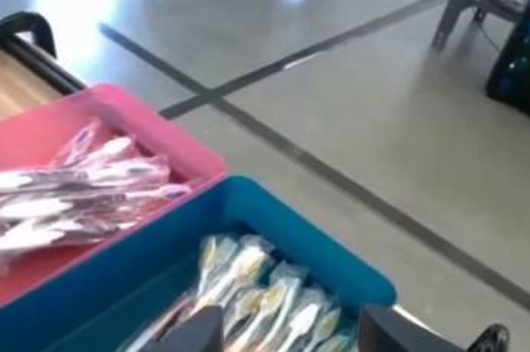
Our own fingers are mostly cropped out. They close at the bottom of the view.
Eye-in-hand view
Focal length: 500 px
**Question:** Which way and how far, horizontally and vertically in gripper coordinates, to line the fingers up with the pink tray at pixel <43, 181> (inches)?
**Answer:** The in-plane displacement from the gripper axis to the pink tray at pixel <43, 181> amounts to 7.9 in to the left and 1.8 in down.

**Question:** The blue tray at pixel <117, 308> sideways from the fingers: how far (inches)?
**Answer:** 5.0 in to the left to line up with the blue tray at pixel <117, 308>.

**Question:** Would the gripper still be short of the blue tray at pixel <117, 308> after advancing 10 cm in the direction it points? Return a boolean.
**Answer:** true

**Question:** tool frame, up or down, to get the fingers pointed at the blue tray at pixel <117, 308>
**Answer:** To aim directly at the blue tray at pixel <117, 308>, the end effector must shift, in its own frame, down.

